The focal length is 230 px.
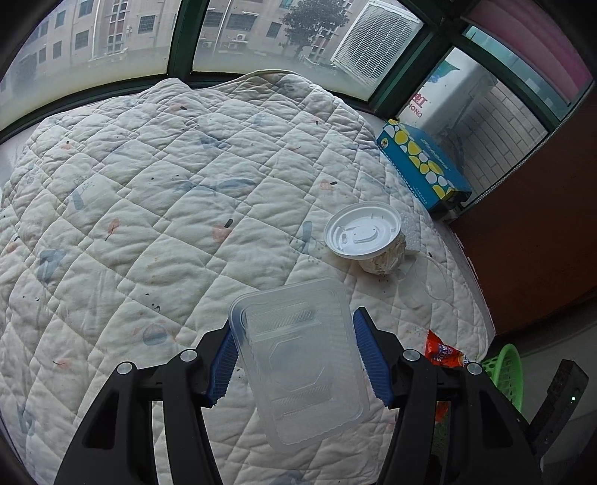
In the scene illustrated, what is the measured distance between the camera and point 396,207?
1.260ft

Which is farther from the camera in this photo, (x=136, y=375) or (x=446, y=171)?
(x=446, y=171)

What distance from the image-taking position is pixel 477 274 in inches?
16.21

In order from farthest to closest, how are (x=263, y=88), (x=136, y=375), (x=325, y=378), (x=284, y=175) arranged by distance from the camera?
(x=263, y=88)
(x=284, y=175)
(x=325, y=378)
(x=136, y=375)

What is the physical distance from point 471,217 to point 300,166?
0.397 m

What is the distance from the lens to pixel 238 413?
16.3 centimetres

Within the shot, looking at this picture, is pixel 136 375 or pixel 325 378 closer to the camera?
pixel 136 375

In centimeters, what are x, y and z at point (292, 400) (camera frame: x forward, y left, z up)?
(13.3, 0.4, -9.9)

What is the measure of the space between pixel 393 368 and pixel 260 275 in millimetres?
180

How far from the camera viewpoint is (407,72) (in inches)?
19.20

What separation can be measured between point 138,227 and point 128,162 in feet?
0.371

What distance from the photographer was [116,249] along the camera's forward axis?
183 millimetres

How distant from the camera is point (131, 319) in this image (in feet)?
0.534

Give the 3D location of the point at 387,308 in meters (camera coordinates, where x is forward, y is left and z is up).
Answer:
(0.276, -0.116, -0.071)

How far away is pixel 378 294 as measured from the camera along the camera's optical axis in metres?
0.281

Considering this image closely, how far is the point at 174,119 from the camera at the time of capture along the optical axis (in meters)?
0.286

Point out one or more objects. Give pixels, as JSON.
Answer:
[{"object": "clear tray", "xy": [299, 358]}]

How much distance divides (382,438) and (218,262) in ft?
0.900
